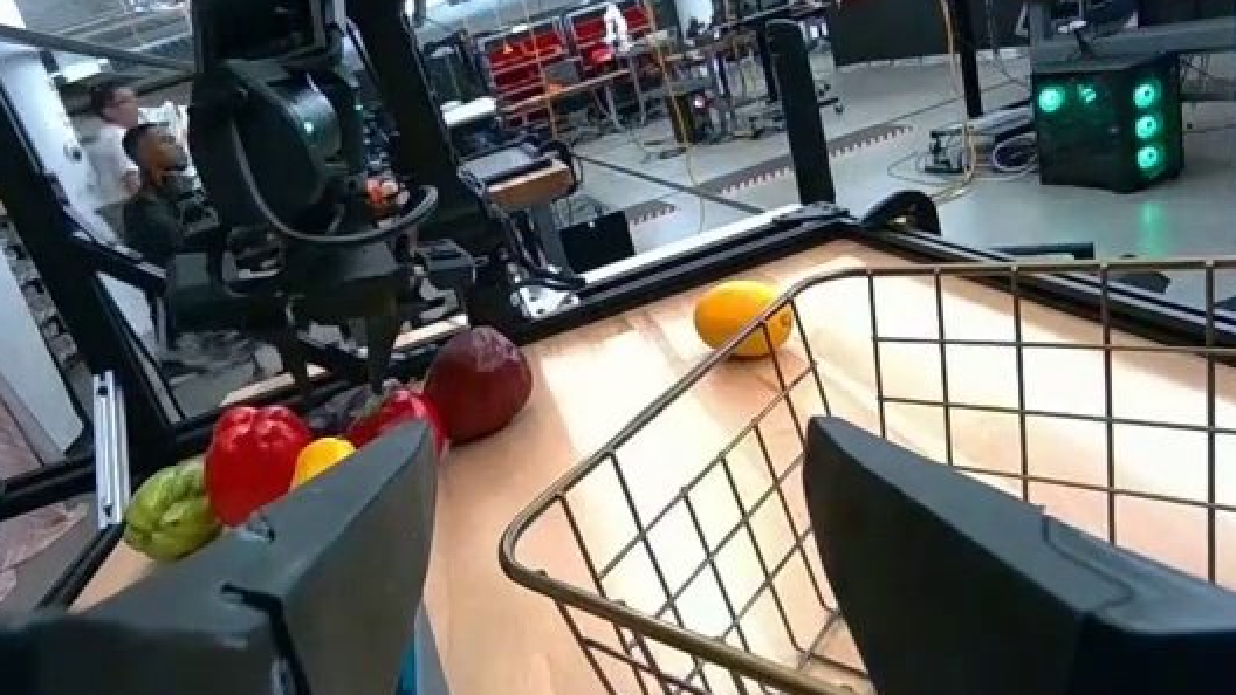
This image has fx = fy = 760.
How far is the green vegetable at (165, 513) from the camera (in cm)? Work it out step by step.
True size ~ 5.7 cm
Opposite edges: (126, 524), (207, 502)
Apparent size = sqrt((207 - 126)**2 + (524 - 502)**2) = 84 px
Distance from the camera = focal length * true size / apparent size = 760 * 5.7 / 84 = 51.6 cm
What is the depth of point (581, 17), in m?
4.66
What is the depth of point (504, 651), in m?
0.36
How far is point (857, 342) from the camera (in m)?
0.55
